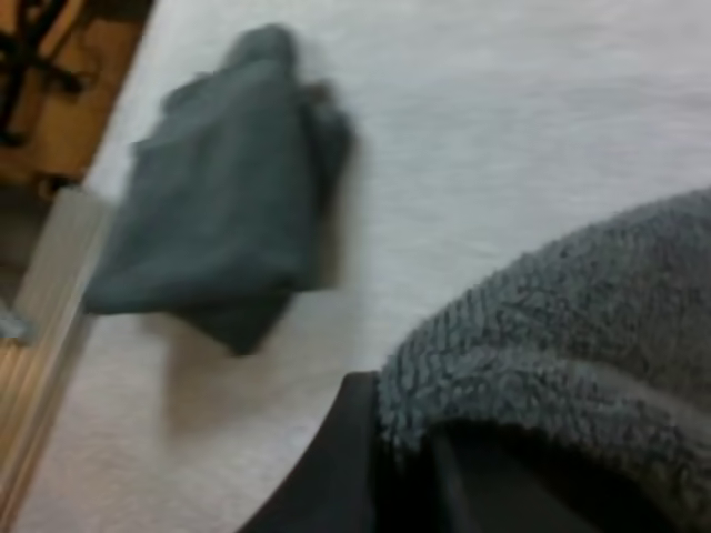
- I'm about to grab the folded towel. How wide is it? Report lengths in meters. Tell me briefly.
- Approximately 0.115 m.
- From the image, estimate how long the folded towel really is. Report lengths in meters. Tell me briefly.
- Roughly 0.167 m.
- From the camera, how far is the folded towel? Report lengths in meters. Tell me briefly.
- About 0.330 m.
